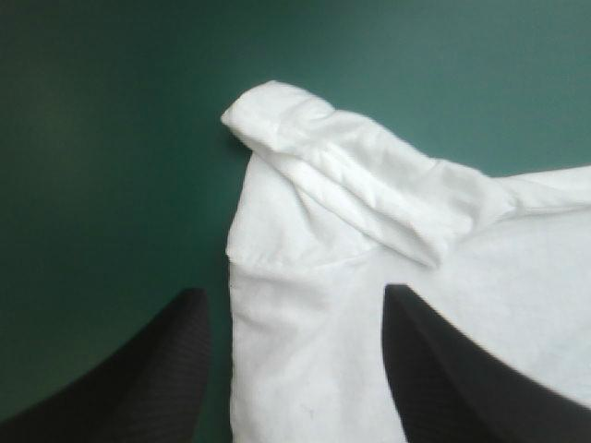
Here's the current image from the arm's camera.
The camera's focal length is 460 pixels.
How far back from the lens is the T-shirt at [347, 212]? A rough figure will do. 0.28 m
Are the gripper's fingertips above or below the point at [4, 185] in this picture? Below
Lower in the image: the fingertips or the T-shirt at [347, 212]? The fingertips
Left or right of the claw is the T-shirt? Right
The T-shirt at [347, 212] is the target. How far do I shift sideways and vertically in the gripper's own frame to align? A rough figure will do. Right: 0.03 m, then down: 0.04 m
